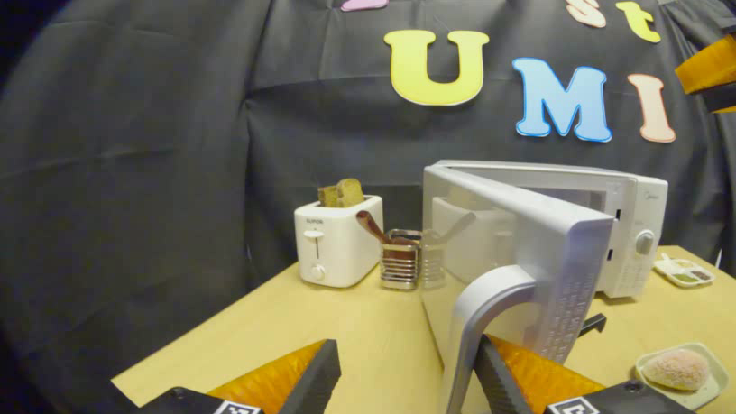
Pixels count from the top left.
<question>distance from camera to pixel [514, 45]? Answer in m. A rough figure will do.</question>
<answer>0.76</answer>
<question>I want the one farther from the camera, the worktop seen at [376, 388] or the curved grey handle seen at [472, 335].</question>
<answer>worktop</answer>
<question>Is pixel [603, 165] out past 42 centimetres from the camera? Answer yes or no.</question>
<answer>yes</answer>
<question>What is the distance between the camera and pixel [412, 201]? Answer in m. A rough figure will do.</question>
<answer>0.87</answer>
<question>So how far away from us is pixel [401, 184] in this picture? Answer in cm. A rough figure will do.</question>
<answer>87</answer>
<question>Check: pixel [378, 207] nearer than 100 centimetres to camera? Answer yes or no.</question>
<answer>yes</answer>
